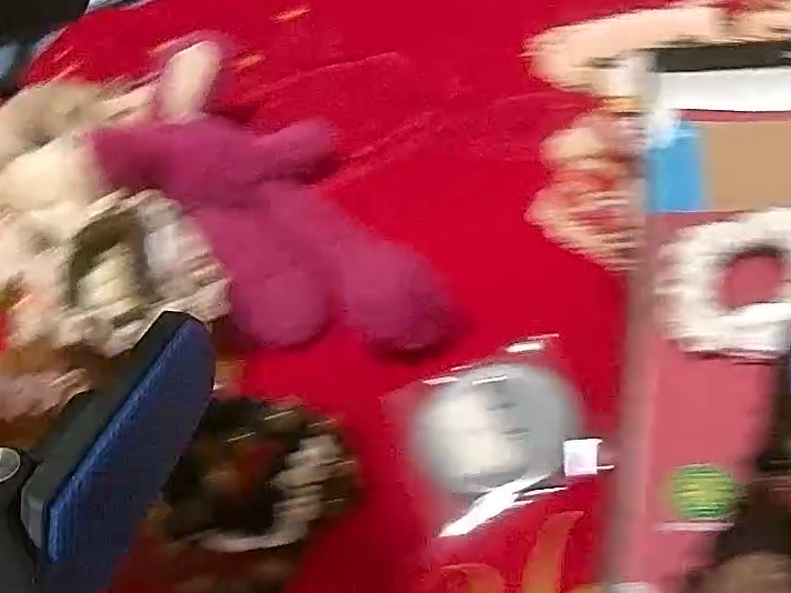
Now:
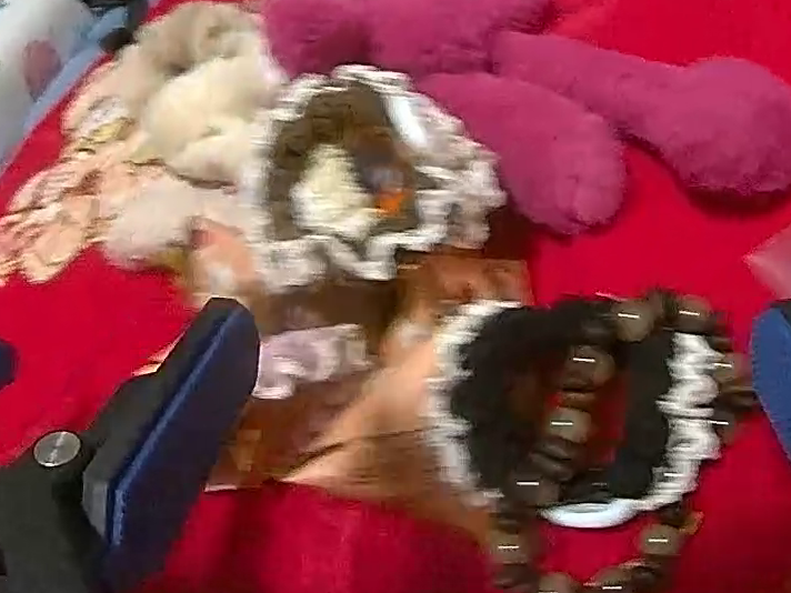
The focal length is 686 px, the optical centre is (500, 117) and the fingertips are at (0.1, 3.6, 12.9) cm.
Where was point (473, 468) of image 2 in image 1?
[160, 493]
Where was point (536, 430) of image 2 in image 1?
[202, 477]
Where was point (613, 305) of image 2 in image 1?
[273, 405]
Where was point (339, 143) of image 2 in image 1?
[128, 245]
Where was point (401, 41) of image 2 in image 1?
[189, 173]
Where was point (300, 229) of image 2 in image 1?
[84, 304]
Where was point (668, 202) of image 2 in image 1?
[348, 338]
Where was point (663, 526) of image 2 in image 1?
[277, 559]
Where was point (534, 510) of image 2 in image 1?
[193, 530]
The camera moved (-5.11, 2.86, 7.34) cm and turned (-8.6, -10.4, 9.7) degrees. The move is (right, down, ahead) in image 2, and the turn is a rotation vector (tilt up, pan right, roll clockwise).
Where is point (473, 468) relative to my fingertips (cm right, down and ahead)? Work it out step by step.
In image 1: (160, 493)
Lens distortion: too large to triangulate
Depth by eye ~ 14.1 cm
Right of the camera ~ -0.6 cm
Down from the camera ~ 7.9 cm
Offset = (right, down, depth) - fingertips = (-0.6, 7.9, 14.1) - (0.1, 3.6, 12.9) = (-0.7, 4.3, 1.2) cm
Is that point where the fingertips would close? no
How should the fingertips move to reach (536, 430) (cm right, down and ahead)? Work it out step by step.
In image 1: (202, 477)
Lens distortion: too large to triangulate
Depth by eye ~ 14.5 cm
Right of the camera ~ 0.8 cm
Down from the camera ~ 7.1 cm
Offset = (right, down, depth) - fingertips = (0.8, 7.1, 14.5) - (0.1, 3.6, 12.9) = (0.7, 3.5, 1.6) cm
Is that point where the fingertips would close? no
